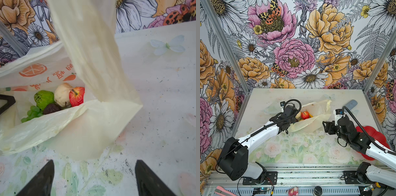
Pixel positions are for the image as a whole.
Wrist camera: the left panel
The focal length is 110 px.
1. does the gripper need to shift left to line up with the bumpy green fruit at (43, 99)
Yes
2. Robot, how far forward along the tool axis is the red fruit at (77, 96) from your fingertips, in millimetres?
~197 millimetres
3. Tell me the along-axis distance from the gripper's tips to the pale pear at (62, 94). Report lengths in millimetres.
~228 millimetres
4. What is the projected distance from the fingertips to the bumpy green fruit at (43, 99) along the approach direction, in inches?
~9.1 inches
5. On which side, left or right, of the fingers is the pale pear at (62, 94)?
Left
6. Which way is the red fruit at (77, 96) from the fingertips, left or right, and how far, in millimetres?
42 millimetres to the left
